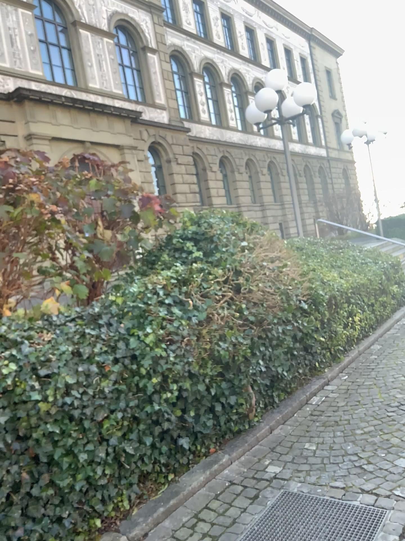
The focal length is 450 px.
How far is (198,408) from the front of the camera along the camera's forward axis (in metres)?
3.42

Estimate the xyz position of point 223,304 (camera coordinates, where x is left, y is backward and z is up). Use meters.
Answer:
(-0.19, -3.89, -0.34)

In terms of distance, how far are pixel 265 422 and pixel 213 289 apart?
124 centimetres

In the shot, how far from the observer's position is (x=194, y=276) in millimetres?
3709

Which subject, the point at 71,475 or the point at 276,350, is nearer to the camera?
the point at 71,475

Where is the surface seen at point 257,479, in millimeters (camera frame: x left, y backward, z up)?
(-372, -3012, -1429)

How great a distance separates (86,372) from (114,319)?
1.57 ft

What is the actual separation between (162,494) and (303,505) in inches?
34.7

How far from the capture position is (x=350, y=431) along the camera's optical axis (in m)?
3.56

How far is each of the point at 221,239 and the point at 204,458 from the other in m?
2.02

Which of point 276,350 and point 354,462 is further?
point 276,350

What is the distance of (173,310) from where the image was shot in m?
3.43

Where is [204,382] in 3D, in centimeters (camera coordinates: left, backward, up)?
(-2, -346, -90)

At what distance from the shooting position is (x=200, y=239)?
4535 millimetres

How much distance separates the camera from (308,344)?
16.0 ft

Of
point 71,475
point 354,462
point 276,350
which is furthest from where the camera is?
point 276,350

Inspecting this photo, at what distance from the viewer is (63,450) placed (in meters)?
2.47

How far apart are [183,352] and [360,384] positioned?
215 centimetres

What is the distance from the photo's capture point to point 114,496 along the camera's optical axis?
8.77 feet

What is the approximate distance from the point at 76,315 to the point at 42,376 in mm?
577

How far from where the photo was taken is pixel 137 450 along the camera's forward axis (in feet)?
9.39

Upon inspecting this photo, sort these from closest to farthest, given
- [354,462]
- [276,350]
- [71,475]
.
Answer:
1. [71,475]
2. [354,462]
3. [276,350]
